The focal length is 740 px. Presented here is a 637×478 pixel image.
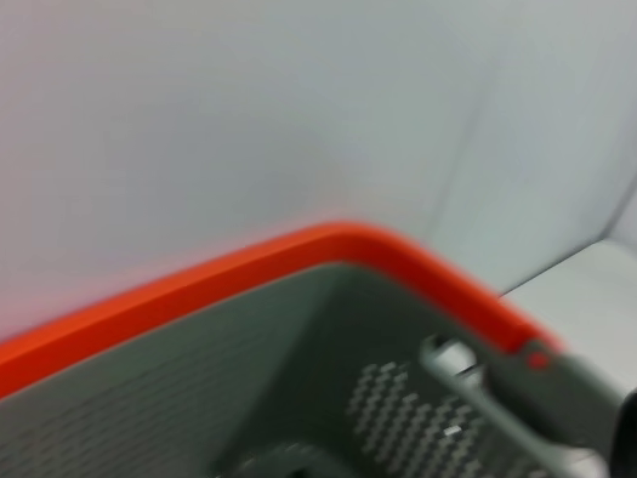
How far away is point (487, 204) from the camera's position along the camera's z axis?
0.56 metres

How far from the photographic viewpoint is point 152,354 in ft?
1.14

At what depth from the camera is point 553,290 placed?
713 millimetres

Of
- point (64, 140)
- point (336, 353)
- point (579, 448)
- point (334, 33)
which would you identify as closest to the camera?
point (64, 140)

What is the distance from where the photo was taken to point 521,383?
400mm

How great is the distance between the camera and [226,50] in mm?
287

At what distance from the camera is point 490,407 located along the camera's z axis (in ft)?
1.39

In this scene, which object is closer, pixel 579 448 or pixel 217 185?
pixel 217 185

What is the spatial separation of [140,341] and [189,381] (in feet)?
0.19

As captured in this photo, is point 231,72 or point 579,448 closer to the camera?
point 231,72

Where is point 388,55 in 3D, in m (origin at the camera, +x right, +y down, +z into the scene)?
(0.034, -0.090, 0.359)

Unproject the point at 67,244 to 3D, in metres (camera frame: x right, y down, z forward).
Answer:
(-0.097, 0.002, 0.291)

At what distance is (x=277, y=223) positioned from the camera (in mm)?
375

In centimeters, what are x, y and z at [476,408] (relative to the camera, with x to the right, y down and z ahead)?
(9.2, 9.8, 43.0)

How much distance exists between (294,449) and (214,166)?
9.91 inches

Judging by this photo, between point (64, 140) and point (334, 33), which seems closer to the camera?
point (64, 140)

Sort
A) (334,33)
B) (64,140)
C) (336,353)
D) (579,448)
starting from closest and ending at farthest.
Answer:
(64,140), (334,33), (579,448), (336,353)

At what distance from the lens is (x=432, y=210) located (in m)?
0.50

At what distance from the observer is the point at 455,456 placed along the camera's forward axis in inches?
17.77

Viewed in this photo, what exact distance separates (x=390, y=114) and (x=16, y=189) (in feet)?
0.65

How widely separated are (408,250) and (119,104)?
7.88 inches

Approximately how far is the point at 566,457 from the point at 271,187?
215 mm

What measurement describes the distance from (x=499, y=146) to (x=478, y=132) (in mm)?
41
